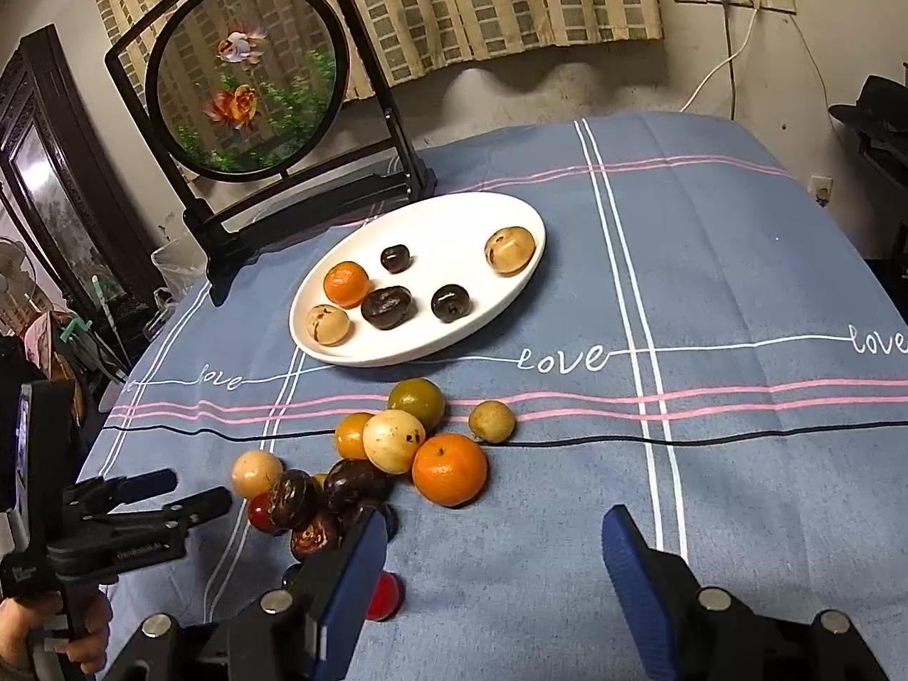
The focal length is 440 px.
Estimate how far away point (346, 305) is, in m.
0.408
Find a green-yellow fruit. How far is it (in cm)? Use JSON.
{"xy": [418, 402], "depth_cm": 28.6}
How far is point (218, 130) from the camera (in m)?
0.410
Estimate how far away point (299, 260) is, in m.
0.527
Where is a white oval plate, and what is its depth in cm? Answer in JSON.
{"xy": [474, 213], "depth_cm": 43.7}
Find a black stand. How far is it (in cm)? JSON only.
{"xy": [250, 75], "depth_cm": 36.0}
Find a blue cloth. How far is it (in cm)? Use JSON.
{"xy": [752, 281], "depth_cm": 29.3}
